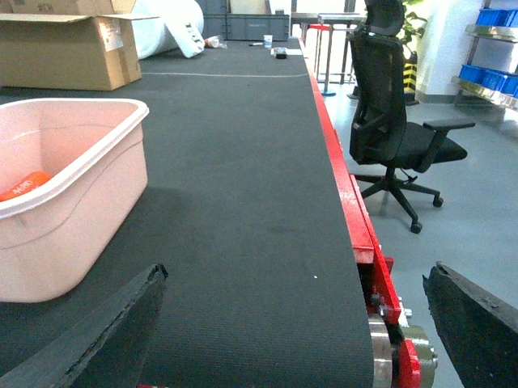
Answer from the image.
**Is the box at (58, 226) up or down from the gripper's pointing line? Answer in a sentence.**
For pointing at the box at (58, 226), the required vertical shift in the end effector's frame is down.

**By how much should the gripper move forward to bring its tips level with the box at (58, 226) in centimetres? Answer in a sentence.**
The approach depth from the fingertips to the box at (58, 226) is about 18.0 cm.

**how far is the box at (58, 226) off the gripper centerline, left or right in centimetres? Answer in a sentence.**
The sideways correction needed to align the end effector with the box at (58, 226) is 21.3 cm left.

